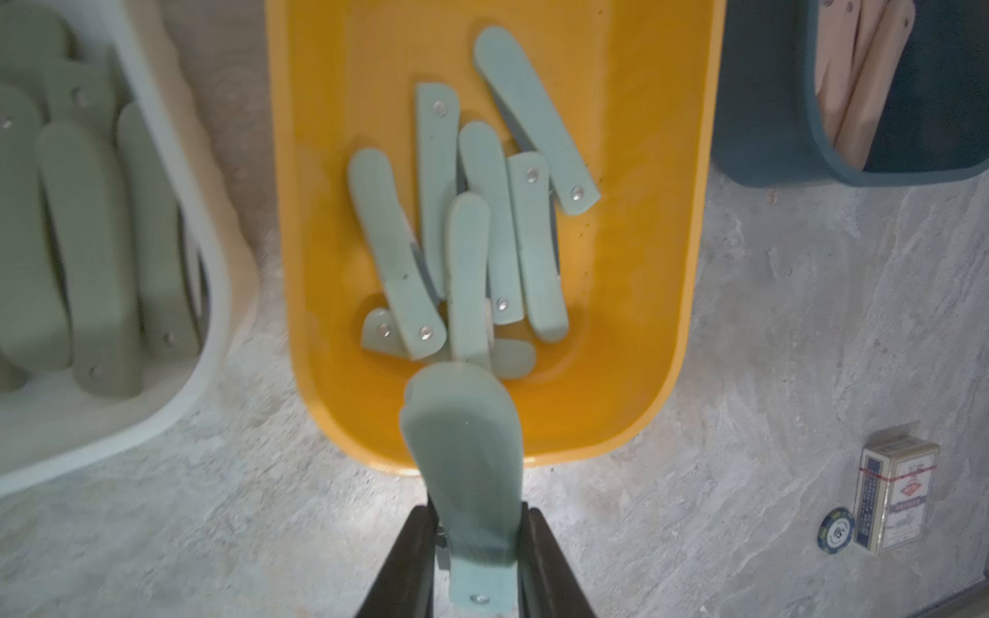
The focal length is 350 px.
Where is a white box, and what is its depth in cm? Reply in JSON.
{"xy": [215, 277], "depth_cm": 10.4}
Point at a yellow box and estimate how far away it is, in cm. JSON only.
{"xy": [695, 239], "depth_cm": 15.0}
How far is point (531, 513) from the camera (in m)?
0.087
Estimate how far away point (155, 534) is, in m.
0.174
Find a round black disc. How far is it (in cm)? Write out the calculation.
Position in the image: (835, 529)
Edges: (823, 551), (849, 510)
Size in the image = √((849 - 823)² + (551 - 510)²) = 49 px
Real size ≈ 4.0 cm
Distance = focal length × real size / size in the image = 350 × 4.0 / 49 = 28.6 cm
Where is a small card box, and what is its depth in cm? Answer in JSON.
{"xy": [892, 497], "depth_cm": 28.9}
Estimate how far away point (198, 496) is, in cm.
17.6
